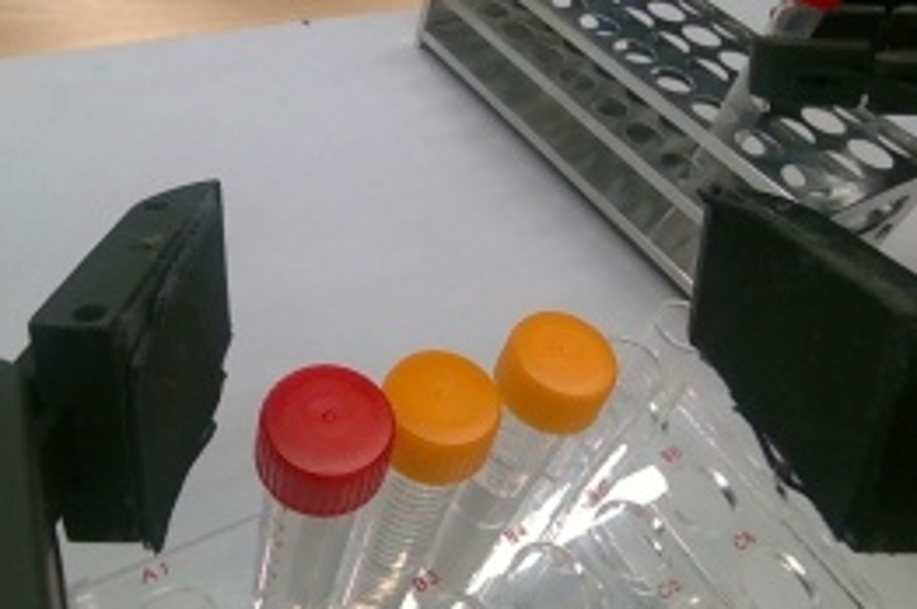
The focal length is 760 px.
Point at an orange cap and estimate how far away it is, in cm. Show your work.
Position in the image: (439, 386)
Opposite edges: (435, 350), (452, 482)
Apparent size = sqrt((452 - 435)^2 + (482 - 350)^2) = 133 px
True size: about 2.2 cm
Depth = focal length * true size / apparent size = 760 * 2.2 / 133 = 12.6 cm
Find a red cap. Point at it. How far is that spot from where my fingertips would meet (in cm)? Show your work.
Where the fingertips would meet: at (452, 237), depth: about 11.2 cm
Red cap: at (327, 432), depth: about 11.2 cm
Forward = object depth - fingertip depth = 11.2 - 11.2 = 0.0 cm
Right of the fingertips: about -1.8 cm
Down from the fingertips: about 2.9 cm
Distance = sqrt(forward^2 + right^2 + down^2) = sqrt(0.0^2 + (-1.8)^2 + 2.9^2) = 3.4 cm
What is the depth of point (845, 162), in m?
0.299
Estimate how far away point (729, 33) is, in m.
0.370
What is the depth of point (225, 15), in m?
0.483
